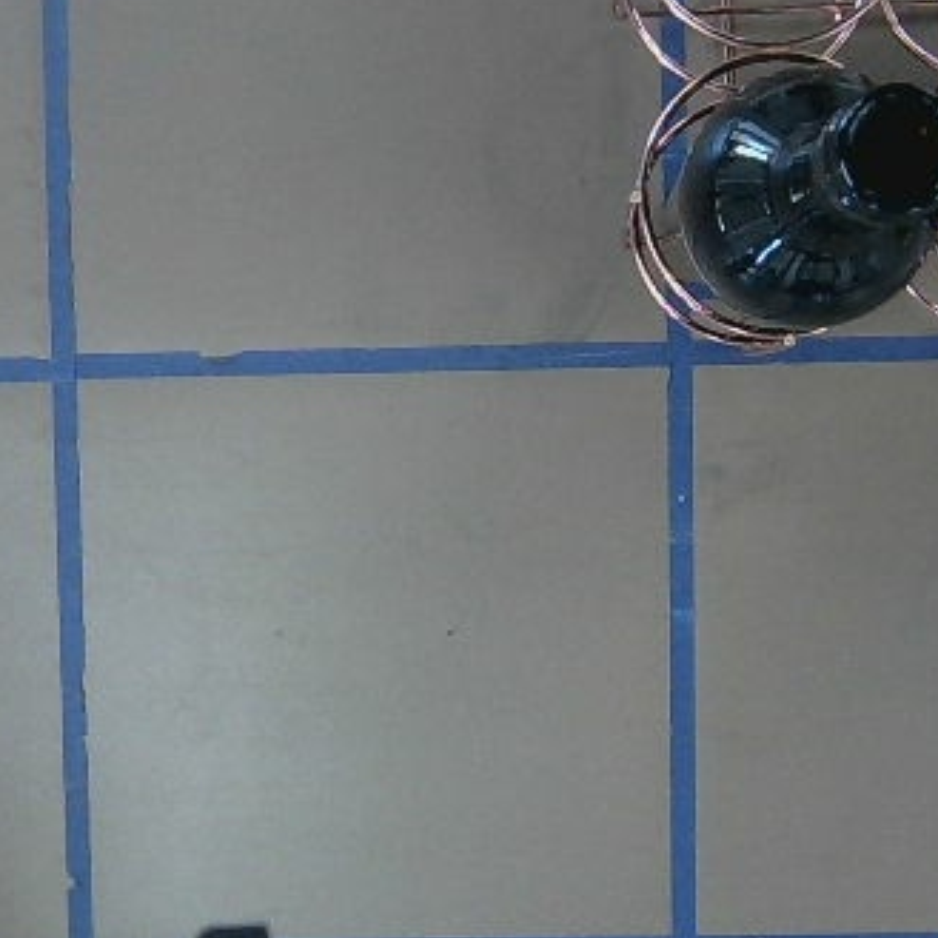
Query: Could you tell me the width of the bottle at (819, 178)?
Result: 0.069 m.
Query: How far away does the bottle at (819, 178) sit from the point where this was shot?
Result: 0.279 m.
